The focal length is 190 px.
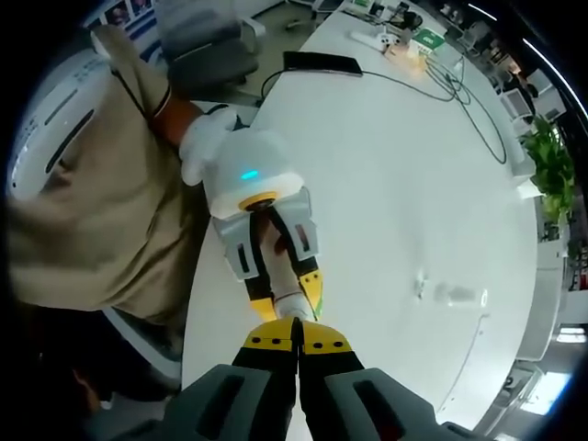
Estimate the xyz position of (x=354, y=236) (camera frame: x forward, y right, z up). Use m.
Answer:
(0.247, 0.067, -0.013)

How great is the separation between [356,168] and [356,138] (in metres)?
0.056

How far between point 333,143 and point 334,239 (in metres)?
0.139

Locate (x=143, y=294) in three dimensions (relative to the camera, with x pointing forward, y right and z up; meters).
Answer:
(0.200, -0.230, -0.098)

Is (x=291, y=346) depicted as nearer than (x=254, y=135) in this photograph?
Yes

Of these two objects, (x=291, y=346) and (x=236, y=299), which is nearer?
(x=291, y=346)

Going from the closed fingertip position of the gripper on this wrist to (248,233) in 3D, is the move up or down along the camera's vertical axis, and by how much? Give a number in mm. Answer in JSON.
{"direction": "up", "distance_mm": 49}

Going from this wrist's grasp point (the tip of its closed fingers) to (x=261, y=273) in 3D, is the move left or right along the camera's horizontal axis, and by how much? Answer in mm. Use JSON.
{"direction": "left", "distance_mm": 48}

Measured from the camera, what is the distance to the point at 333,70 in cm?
28.9

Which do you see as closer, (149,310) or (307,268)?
(307,268)

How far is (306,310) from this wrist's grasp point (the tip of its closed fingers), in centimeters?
1.5

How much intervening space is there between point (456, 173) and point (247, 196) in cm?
41.7

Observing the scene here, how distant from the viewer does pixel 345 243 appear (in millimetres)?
244

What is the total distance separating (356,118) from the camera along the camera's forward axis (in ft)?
0.925

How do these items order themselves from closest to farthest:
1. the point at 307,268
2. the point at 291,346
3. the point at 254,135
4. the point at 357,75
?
the point at 291,346
the point at 254,135
the point at 307,268
the point at 357,75

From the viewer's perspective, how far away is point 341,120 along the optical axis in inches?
10.85

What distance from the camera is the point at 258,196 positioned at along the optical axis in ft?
0.375

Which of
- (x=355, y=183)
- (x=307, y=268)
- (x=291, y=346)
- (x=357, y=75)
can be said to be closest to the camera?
(x=291, y=346)

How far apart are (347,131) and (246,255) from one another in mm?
237

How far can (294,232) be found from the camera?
0.174m

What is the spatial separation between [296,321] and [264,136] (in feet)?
0.373

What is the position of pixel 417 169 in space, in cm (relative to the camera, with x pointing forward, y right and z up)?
(28.5, 19.9, 9.9)

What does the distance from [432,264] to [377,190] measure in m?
0.152

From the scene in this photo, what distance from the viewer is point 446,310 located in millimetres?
255

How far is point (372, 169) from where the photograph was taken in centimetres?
26.8

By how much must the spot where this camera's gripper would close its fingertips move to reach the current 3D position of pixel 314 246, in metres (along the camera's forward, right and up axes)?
(0.049, 0.000, 0.037)

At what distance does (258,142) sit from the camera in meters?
0.111
